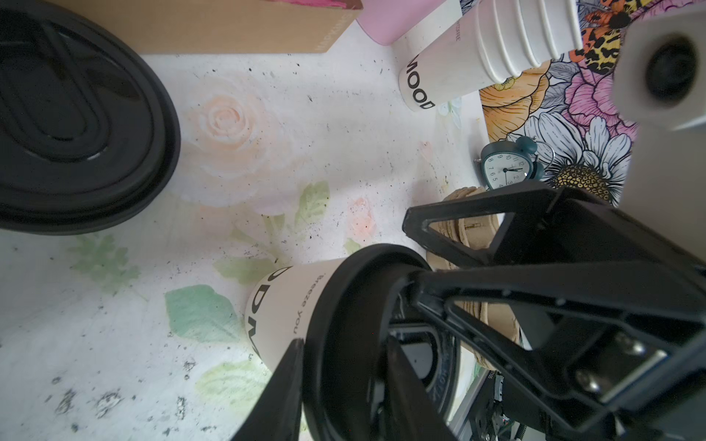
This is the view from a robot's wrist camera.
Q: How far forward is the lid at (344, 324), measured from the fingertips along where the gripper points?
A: 0.006 metres
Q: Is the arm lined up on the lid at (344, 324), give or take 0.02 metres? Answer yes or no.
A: yes
